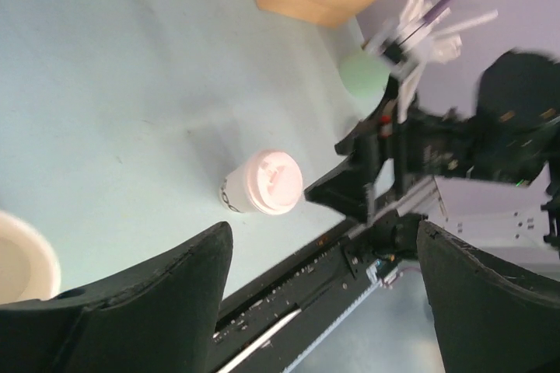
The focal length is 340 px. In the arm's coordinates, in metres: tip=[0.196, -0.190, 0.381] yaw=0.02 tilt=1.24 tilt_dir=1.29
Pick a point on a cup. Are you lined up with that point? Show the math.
Cup: pixel (263, 186)
Going straight down, the gripper lands at: (135, 257)
Offset right in the image ≈ 0.113 m
Offset up in the image ≈ 0.088 m
Image right, in the arm's axes = (cos(yaw), sin(yaw)) = (cos(0.02), sin(0.02)) = (1.000, 0.020)
Image up, in the arm's axes = (-sin(yaw), cos(yaw)) = (-0.020, 1.000)
Move = offset right · image right + offset up · image up = 0.113 · (1.000, 0.020) + 0.088 · (-0.020, 1.000) = (0.111, 0.090) m
Goal = tip + move = (0.196, -0.190) + (0.111, 0.090) = (0.307, -0.100) m
Distance to move = √(0.111² + 0.090²) = 0.143 m
Lined up (within 0.02 m)? 0.143 ≥ 0.02, so no
